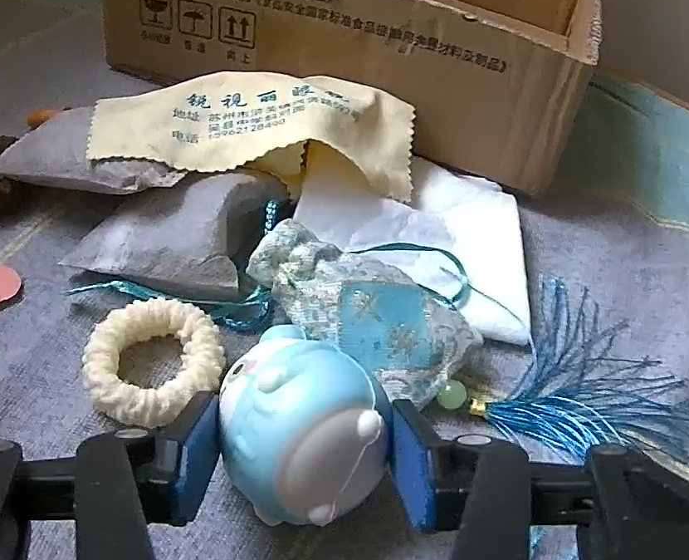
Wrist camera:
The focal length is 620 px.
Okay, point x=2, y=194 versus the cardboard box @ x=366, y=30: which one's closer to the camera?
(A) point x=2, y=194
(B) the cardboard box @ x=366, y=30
(A)
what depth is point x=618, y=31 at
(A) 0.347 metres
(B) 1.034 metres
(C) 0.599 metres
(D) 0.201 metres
(B)
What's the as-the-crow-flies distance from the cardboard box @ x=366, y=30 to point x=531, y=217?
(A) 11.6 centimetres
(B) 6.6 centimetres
(A)
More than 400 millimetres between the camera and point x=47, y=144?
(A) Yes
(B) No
(B)
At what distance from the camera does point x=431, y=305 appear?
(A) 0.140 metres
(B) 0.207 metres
(B)
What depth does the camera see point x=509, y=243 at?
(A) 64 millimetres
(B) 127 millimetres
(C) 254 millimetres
(C)
